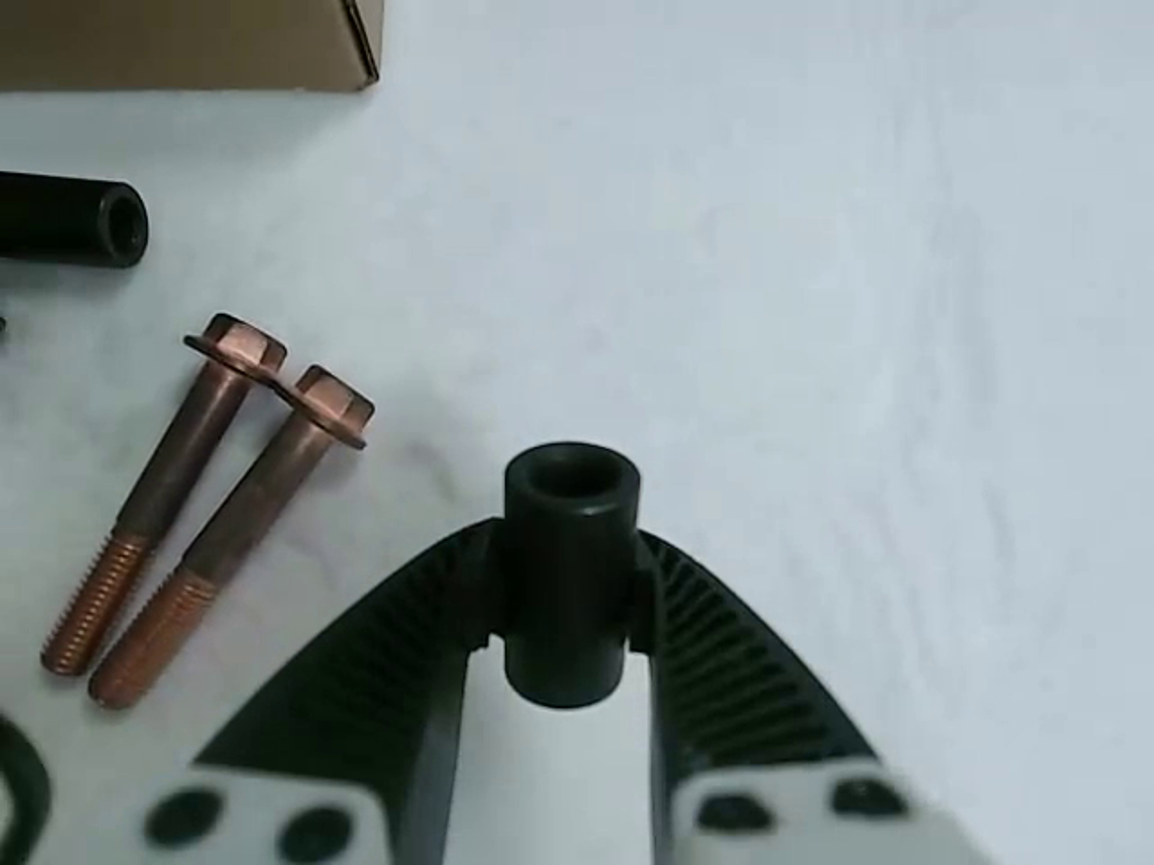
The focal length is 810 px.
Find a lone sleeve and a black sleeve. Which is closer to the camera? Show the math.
Lone sleeve: pixel (71, 222), depth ≈ 16.1 cm
Black sleeve: pixel (572, 516), depth ≈ 11.5 cm
Depths: 11.5 < 16.1
Answer: black sleeve
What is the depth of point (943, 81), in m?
0.188
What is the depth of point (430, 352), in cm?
17.3
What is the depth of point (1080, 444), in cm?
17.1
